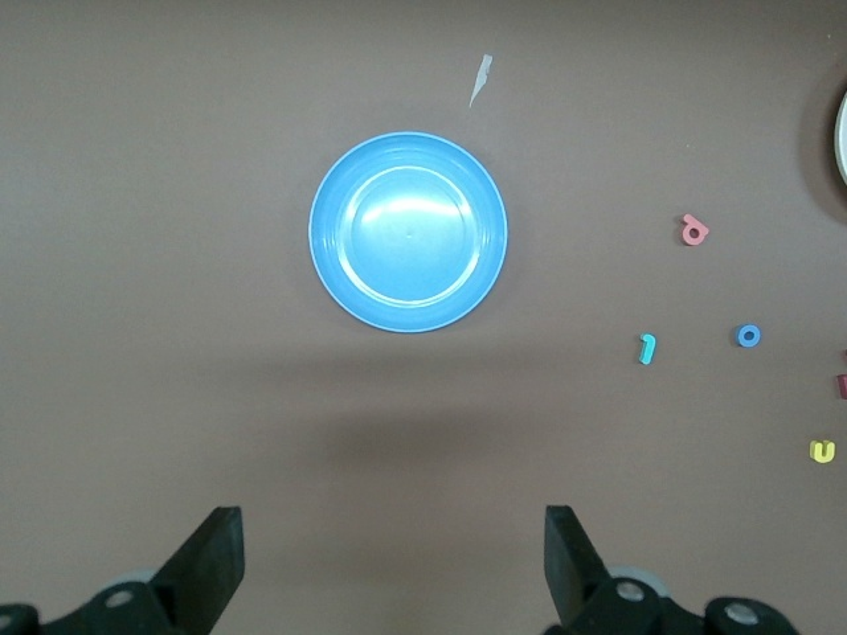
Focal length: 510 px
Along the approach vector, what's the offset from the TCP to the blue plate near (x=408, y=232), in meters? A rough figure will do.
0.38 m forward.
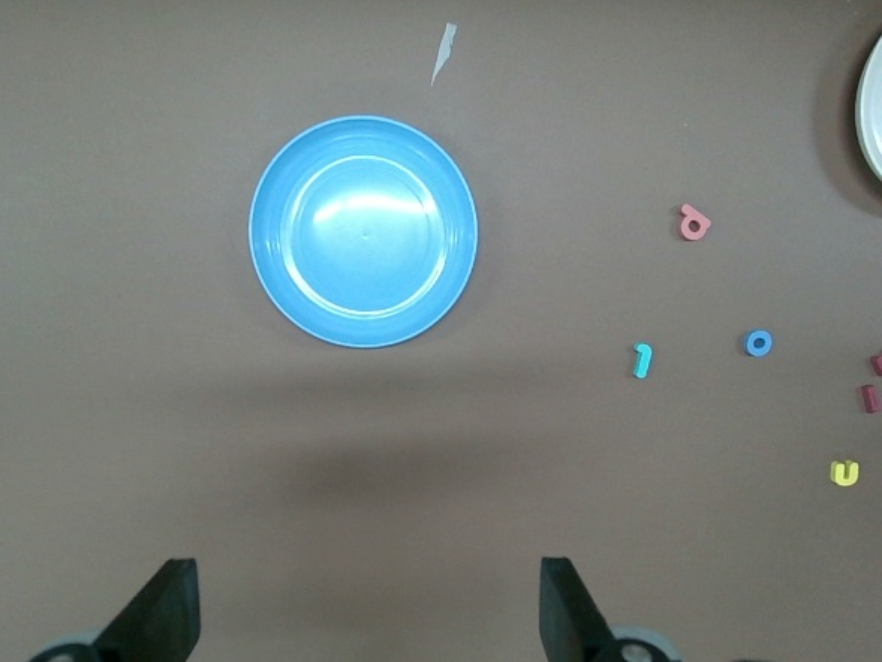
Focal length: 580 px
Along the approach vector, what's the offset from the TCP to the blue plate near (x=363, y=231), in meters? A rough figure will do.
0.37 m forward.
